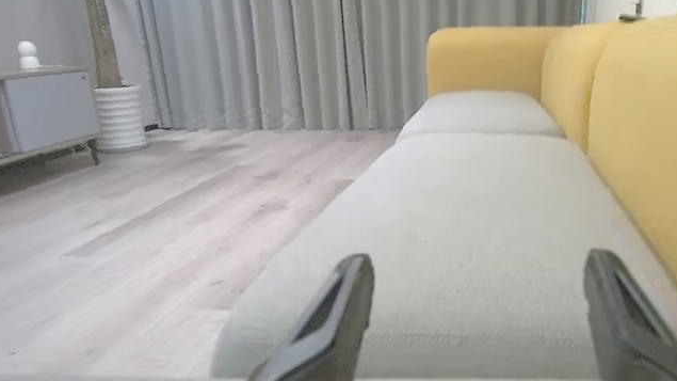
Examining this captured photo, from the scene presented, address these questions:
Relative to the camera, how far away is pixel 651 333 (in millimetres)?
74

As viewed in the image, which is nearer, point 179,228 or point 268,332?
point 268,332

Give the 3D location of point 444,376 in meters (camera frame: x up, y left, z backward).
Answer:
(-0.193, -0.107, -0.527)

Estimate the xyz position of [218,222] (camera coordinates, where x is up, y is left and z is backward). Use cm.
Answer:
(-11.8, 41.0, -201.9)

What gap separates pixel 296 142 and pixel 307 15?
0.880 metres

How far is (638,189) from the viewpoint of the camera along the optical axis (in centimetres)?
88.9

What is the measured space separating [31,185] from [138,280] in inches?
56.06

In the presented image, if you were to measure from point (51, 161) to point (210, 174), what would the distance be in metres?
1.048

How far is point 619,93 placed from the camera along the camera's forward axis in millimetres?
1079

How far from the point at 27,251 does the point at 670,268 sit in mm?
1882

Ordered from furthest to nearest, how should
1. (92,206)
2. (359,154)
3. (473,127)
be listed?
1. (359,154)
2. (92,206)
3. (473,127)

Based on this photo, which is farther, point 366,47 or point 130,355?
point 366,47

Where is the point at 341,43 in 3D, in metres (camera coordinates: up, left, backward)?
(0.964, -0.037, -3.631)

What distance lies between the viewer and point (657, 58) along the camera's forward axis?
84.6cm

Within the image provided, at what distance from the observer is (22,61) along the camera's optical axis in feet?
9.526

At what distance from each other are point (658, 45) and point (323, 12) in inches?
116.40

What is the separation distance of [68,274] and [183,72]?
250.9cm

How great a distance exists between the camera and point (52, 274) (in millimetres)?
1686

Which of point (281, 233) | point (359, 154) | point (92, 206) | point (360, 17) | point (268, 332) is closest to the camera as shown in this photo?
point (268, 332)

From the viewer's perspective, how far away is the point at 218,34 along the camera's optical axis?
3811 mm

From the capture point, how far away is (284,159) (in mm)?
2935

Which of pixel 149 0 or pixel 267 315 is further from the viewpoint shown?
pixel 149 0

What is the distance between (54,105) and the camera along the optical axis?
2.792m
